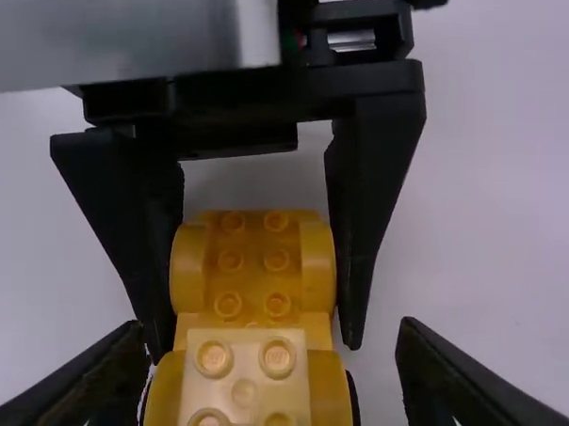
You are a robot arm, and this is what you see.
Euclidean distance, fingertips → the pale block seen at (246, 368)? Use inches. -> 0.4in.
